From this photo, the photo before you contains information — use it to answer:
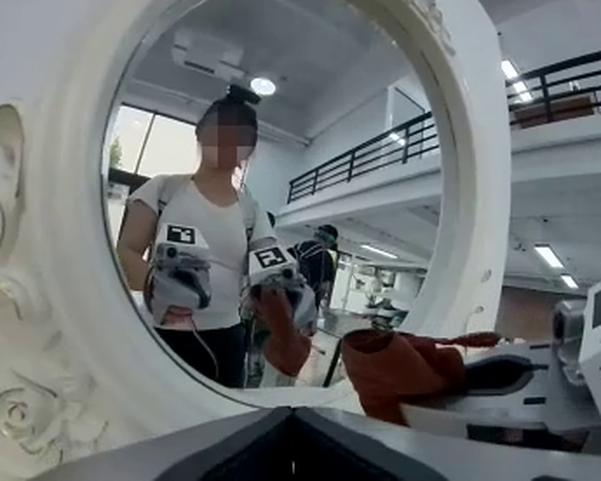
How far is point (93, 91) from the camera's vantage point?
151 mm

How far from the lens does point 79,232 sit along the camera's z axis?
15.0 centimetres

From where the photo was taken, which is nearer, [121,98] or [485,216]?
[121,98]

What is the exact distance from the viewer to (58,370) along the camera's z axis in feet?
0.448

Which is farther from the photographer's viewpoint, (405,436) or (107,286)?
(107,286)

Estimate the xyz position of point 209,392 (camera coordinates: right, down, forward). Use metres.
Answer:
(-0.083, 0.138, 0.207)

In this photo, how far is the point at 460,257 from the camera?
0.356 metres

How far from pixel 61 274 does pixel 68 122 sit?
10.7cm

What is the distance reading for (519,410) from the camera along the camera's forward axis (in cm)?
9.4

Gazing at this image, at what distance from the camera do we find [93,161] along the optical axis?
161 mm

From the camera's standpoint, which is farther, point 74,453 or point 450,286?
point 450,286

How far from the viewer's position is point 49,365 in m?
0.134

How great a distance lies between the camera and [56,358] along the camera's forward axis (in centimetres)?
13.7

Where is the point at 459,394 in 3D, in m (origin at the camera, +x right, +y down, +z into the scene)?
(0.101, 0.093, 0.134)

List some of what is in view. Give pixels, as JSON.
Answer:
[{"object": "mirror", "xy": [373, 131]}]

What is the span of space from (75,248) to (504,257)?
0.711 metres

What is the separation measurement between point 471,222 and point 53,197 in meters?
0.476

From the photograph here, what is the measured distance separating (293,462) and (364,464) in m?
0.051
